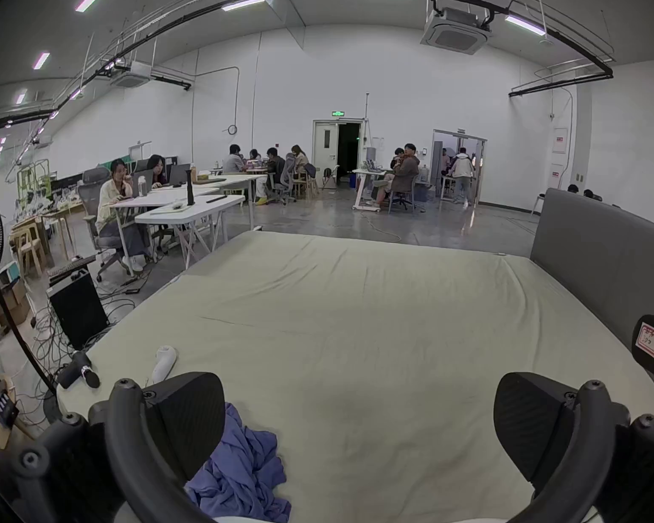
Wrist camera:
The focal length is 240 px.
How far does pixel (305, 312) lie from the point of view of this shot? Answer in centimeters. About 80 cm from the camera.
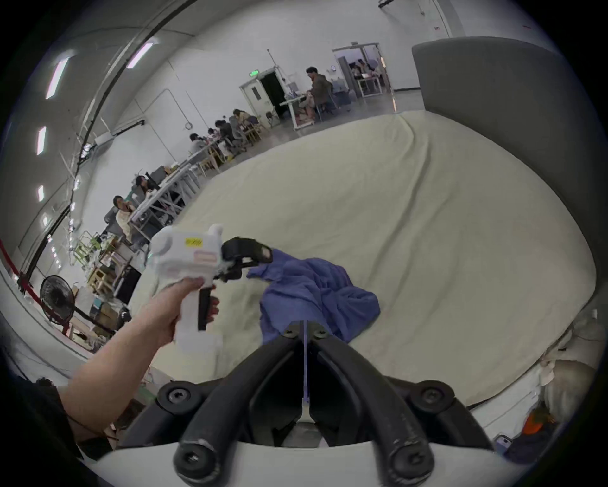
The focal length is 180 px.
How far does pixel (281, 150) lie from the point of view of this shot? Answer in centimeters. About 111 cm from the camera.
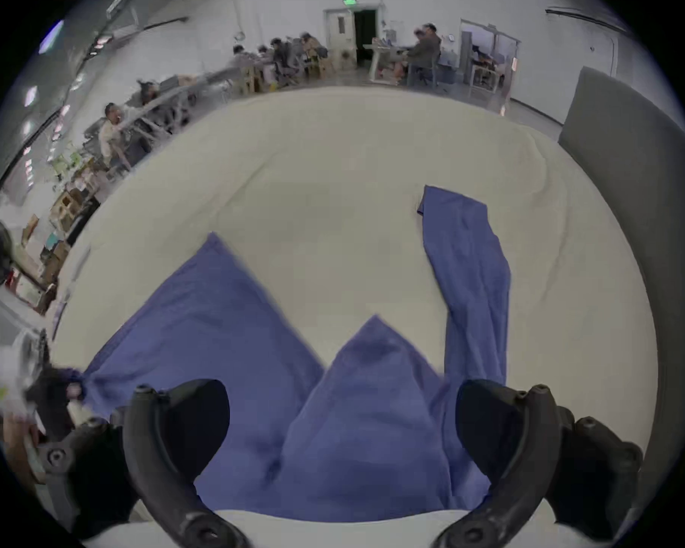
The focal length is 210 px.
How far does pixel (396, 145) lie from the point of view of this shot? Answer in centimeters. About 38 cm from the camera.
